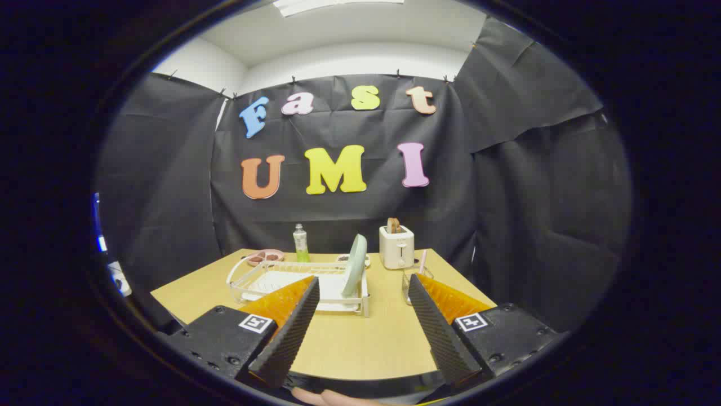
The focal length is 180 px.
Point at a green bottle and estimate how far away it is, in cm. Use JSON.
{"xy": [301, 242], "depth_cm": 75.0}
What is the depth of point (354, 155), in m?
0.980
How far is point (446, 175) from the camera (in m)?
1.012
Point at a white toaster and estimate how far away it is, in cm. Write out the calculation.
Location: (397, 248)
Opposite edges: (380, 247), (414, 246)
Size in pixels = √((414 − 380)² + (247 − 246)²) = 34 px
Actual size ≈ 13.4 cm
Depth = focal length × actual size ÷ size in pixels = 180 × 13.4 ÷ 34 = 70.9 cm
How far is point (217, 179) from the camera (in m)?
0.903
